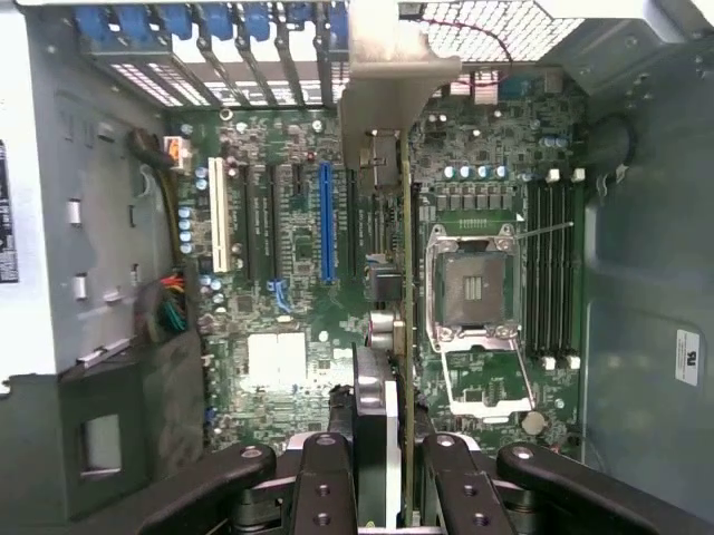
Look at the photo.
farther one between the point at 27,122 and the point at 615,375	The point at 615,375
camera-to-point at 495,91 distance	31.2 cm
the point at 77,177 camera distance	22.6 cm
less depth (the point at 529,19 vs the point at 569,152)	The point at 529,19
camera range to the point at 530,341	35.5 cm
